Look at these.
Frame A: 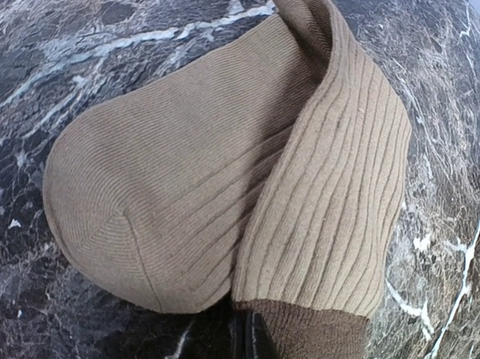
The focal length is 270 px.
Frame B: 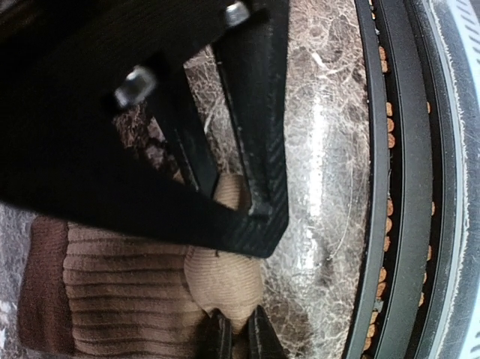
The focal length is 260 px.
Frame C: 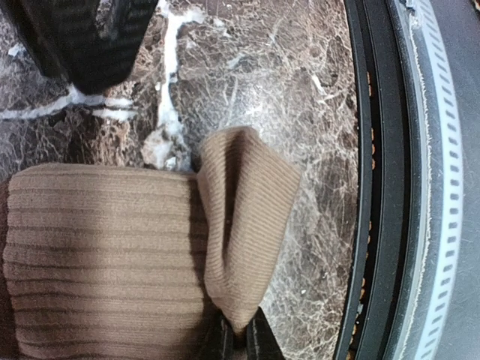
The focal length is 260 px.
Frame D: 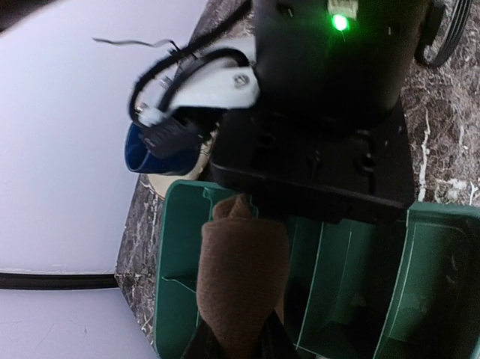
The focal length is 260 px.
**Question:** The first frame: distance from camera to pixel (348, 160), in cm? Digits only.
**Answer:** 11.1

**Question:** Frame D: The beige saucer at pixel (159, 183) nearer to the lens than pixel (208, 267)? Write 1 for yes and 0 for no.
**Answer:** 0

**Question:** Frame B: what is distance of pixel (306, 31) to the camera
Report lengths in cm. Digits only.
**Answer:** 11.7

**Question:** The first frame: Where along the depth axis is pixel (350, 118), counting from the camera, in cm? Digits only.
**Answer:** 11.3

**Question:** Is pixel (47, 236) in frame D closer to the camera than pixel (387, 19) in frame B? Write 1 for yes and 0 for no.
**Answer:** 0

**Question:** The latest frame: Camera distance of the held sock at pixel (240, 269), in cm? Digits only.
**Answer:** 7.3

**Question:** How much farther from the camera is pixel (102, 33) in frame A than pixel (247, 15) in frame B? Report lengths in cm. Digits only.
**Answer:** 6.0

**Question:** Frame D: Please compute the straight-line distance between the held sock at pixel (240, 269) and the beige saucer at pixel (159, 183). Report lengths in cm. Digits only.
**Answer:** 37.1

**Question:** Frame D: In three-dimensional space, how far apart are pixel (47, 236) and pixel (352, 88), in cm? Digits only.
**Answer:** 63.7

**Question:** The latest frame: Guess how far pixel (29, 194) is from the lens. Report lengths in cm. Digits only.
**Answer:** 41.8

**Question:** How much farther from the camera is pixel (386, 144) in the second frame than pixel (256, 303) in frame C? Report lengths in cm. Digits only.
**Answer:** 2.8

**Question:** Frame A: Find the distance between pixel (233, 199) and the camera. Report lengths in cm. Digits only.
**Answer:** 10.0

